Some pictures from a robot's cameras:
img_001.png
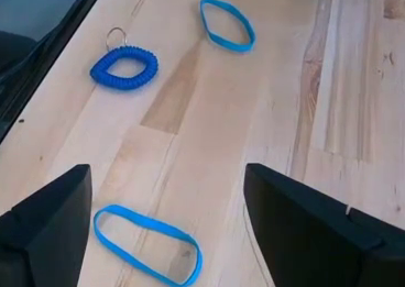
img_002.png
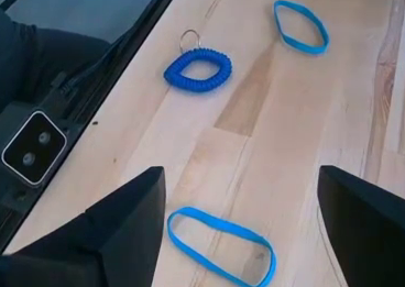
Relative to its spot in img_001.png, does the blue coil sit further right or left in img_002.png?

right

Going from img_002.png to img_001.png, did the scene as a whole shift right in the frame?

no

